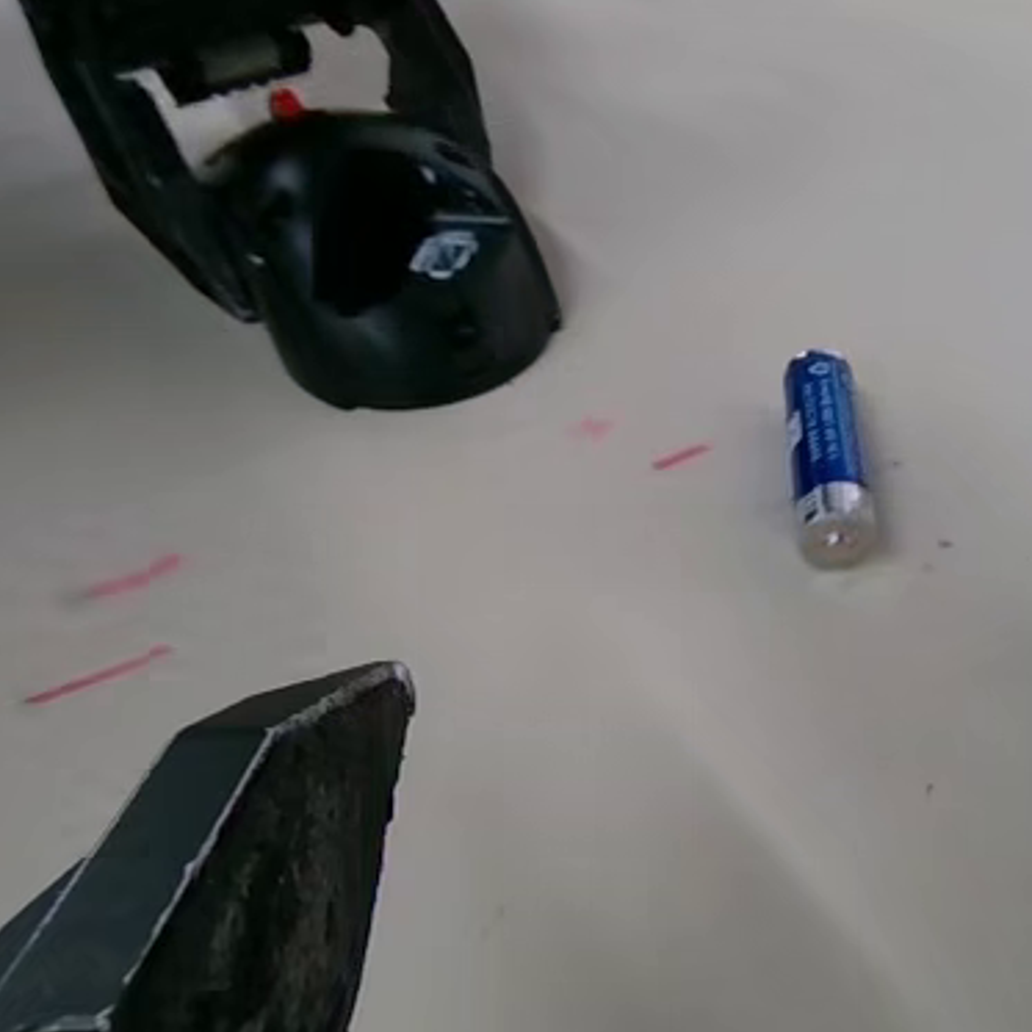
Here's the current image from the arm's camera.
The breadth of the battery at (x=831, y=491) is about twelve millimetres.
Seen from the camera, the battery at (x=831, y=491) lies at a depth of one hundred eighty-two millimetres.
